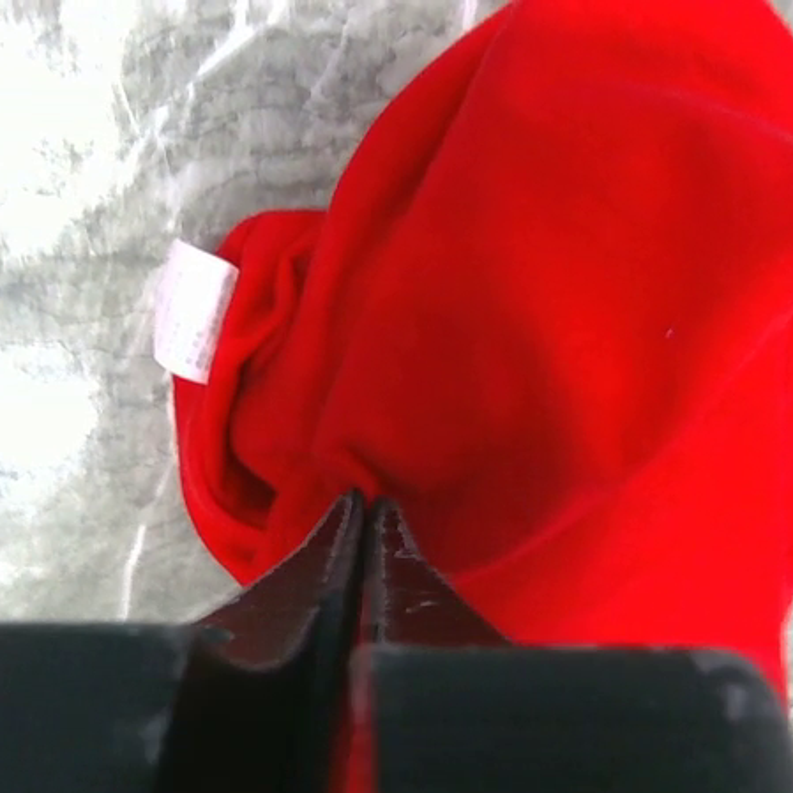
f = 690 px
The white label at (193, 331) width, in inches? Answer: 0.6 in.
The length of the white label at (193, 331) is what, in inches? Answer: 1.2 in.
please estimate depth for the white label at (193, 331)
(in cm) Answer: 16.2 cm.
